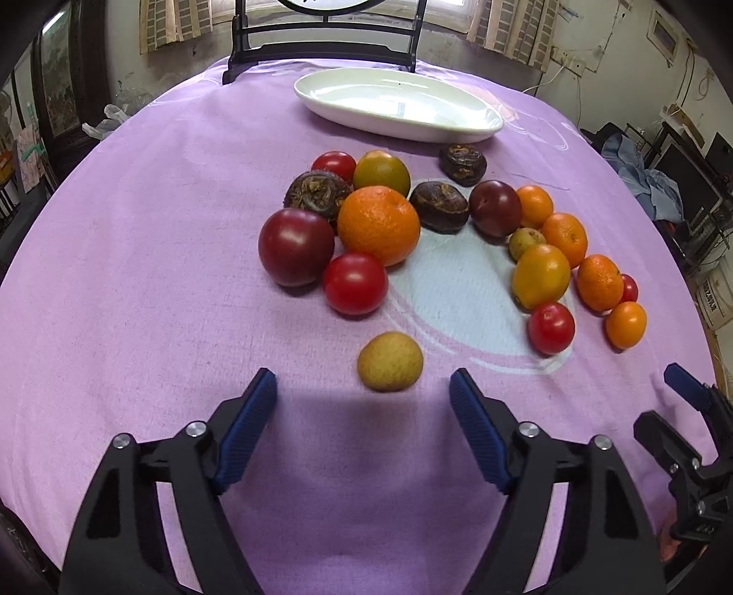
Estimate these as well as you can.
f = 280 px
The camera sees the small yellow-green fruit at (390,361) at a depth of 111 mm.
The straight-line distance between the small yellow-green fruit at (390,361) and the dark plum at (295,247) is 65 mm.
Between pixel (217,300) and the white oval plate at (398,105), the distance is 324 mm.
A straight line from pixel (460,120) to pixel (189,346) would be 380 mm long.
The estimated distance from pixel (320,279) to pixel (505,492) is 130 mm.
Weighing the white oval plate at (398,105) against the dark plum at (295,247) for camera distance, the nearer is the dark plum.
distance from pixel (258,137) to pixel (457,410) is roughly 277 mm
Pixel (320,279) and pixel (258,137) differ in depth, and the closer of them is pixel (320,279).
